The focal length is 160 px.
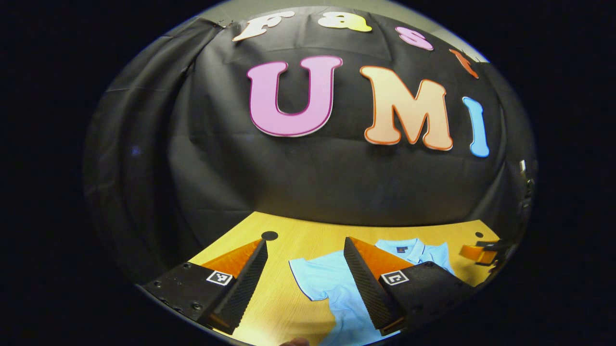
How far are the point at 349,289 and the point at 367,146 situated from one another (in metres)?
0.40

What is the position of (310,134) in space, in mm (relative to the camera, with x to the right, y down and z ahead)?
(7, -131, 416)

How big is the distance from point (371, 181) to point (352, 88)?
0.32 meters

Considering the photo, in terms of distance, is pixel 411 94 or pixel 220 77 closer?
pixel 411 94

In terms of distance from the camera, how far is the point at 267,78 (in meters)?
0.39

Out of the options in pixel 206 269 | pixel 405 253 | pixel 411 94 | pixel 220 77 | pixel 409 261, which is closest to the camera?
pixel 206 269

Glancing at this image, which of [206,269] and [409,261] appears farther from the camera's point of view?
[409,261]

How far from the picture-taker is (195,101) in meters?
0.44

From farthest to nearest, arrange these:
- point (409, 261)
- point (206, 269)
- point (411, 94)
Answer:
point (411, 94)
point (409, 261)
point (206, 269)

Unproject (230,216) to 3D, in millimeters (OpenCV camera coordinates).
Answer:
(-307, 182, 536)

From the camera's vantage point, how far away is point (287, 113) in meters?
0.41

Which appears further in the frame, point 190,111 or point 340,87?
point 190,111

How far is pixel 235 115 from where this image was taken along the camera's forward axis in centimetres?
43.7

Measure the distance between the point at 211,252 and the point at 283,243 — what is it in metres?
0.21

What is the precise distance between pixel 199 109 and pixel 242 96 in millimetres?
213

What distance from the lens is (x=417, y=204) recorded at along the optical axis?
41.6cm

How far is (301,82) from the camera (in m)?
0.38

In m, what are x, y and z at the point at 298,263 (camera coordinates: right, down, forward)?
(-0.023, 0.235, 0.309)

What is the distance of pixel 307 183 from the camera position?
1.516 feet

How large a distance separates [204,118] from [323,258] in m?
0.66

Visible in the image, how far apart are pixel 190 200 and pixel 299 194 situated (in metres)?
0.47

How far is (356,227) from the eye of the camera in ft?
1.55

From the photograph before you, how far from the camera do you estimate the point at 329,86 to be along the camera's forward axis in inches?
14.33
